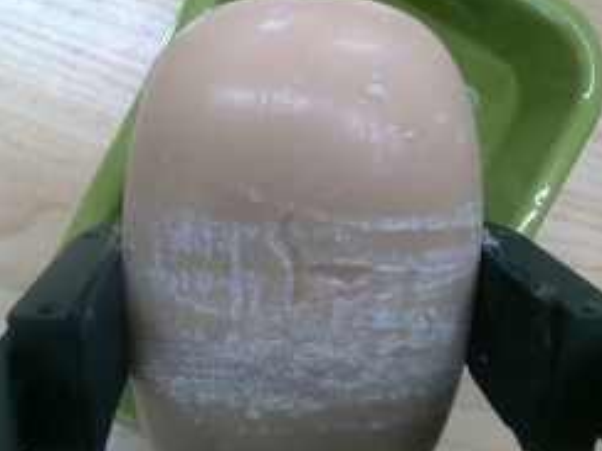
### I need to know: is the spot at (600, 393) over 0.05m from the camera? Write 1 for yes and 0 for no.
1

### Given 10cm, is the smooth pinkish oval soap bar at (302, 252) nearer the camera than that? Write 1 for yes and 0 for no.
1

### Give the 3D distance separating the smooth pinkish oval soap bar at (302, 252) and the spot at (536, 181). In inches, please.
approximately 3.1in

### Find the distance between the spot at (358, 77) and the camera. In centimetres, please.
approximately 7.0cm

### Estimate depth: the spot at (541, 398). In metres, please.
approximately 0.073m

